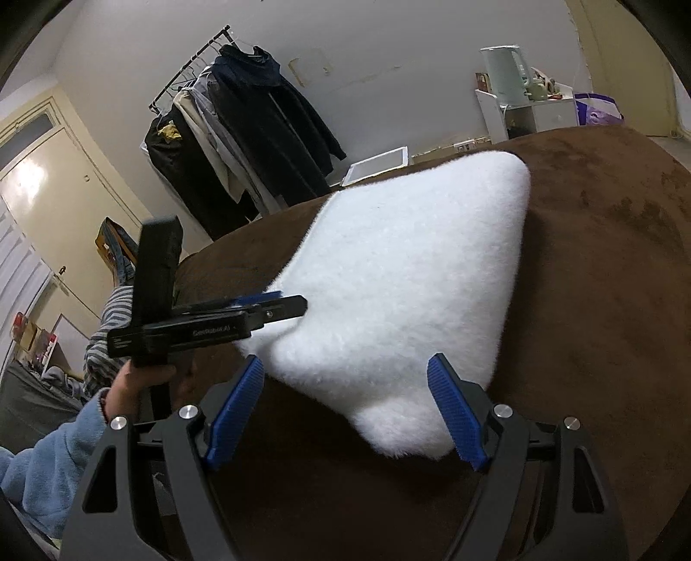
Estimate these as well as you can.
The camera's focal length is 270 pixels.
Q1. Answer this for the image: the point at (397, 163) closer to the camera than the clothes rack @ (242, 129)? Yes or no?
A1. No

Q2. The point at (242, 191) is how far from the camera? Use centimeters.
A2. 100.5 cm or so.

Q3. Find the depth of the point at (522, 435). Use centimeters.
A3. Estimated at 5.7 cm.

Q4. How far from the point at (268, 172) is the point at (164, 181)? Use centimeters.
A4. The distance is about 60.6 cm.

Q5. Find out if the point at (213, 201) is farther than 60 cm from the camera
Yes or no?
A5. Yes

